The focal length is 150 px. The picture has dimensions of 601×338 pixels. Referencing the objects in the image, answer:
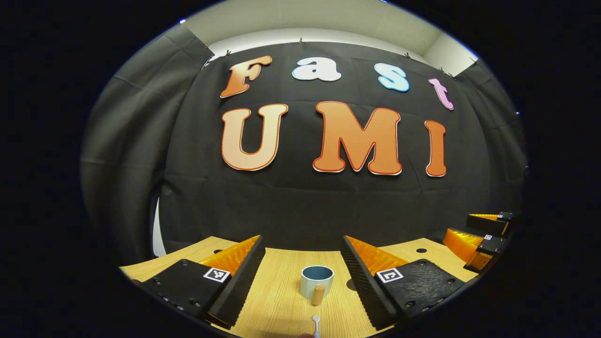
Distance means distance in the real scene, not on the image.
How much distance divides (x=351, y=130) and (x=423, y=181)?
0.392 metres

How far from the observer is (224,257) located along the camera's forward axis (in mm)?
83

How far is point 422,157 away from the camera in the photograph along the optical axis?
0.468 m

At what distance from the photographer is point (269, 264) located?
0.446 meters

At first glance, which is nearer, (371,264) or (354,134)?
(371,264)

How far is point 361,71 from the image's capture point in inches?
22.72

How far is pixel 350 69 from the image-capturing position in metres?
0.579

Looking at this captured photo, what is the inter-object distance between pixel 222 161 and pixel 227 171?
0.177 ft

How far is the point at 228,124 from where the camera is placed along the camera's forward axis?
0.576 m

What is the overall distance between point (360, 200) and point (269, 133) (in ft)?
1.489

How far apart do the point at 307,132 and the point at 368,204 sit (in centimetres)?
39.4

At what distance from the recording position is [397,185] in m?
0.506

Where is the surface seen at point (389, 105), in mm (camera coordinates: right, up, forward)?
(418, 349, 549)

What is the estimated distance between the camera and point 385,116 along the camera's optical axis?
0.530 m

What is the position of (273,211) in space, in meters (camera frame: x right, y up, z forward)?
(-0.096, -0.165, 0.532)

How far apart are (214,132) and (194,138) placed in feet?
0.424

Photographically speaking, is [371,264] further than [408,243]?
No

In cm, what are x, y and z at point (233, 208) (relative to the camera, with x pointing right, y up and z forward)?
(-26.6, -16.6, 54.5)

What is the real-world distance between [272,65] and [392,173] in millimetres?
833

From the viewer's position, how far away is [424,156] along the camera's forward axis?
0.467m
